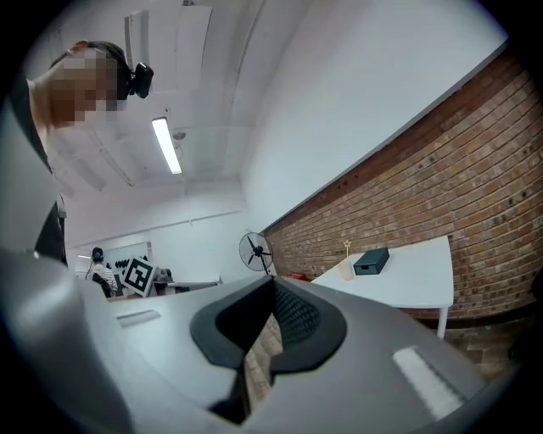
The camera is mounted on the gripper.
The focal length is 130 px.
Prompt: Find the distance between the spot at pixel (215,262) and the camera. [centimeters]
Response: 264.9 cm

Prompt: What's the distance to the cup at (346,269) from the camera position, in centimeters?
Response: 65.0 cm

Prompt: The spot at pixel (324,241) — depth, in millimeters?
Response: 1365 mm

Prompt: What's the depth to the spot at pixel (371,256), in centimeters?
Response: 65.5 cm

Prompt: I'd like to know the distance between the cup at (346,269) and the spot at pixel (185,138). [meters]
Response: 2.781 m

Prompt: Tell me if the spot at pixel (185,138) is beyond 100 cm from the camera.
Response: yes

